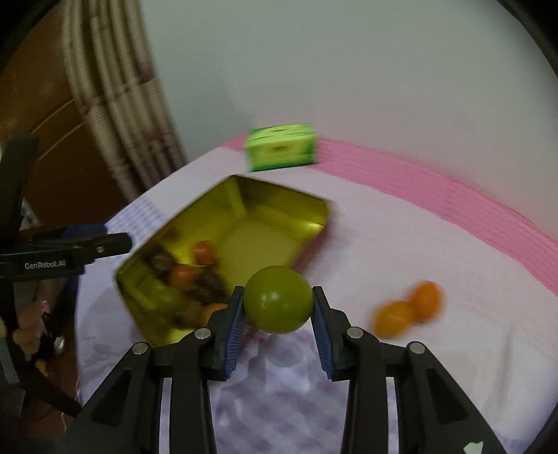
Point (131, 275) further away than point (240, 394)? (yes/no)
yes

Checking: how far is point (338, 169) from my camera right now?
From where the picture was taken, point (338, 169) is about 38.0 centimeters away.

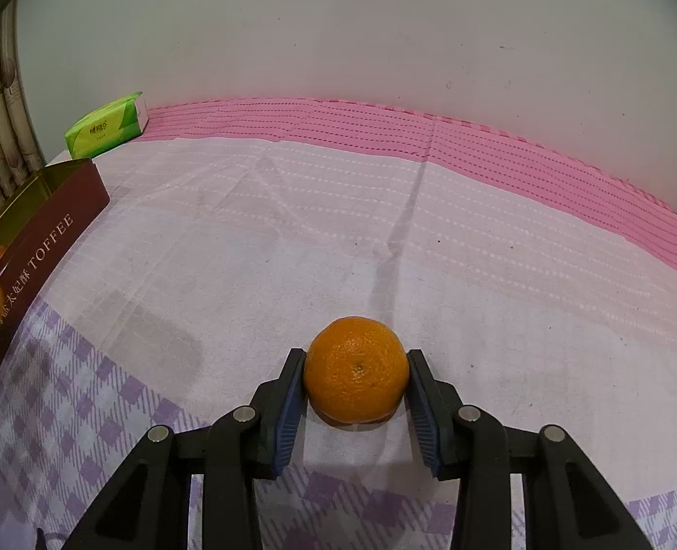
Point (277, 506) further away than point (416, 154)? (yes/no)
no

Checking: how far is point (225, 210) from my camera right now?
From where the picture was taken, point (225, 210) is about 20.1 centimeters away.

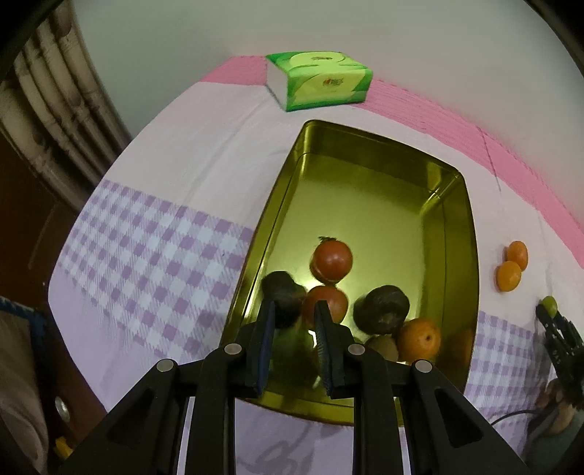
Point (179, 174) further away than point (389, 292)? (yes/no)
yes

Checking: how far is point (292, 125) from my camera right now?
From where the picture was taken, point (292, 125) is about 25.4 centimeters away.

